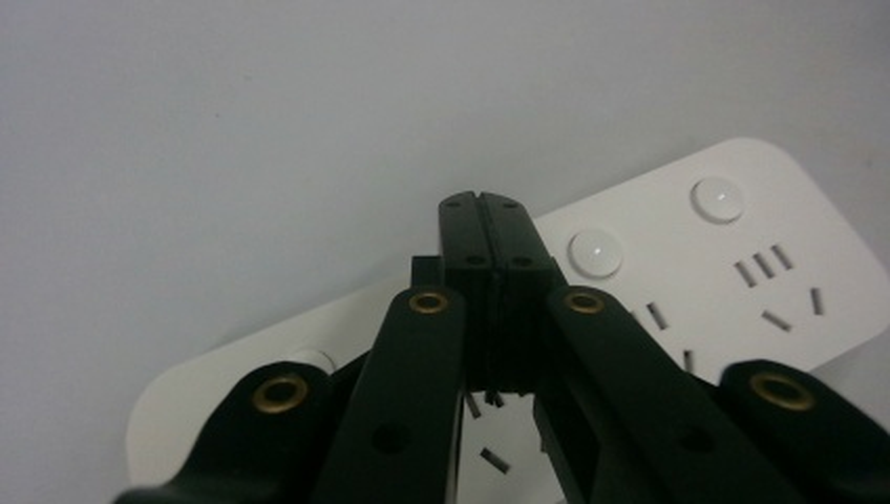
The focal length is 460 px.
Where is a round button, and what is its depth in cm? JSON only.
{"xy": [592, 253], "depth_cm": 12.8}
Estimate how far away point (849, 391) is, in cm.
14.5
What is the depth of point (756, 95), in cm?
18.8
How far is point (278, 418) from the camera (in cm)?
5.6
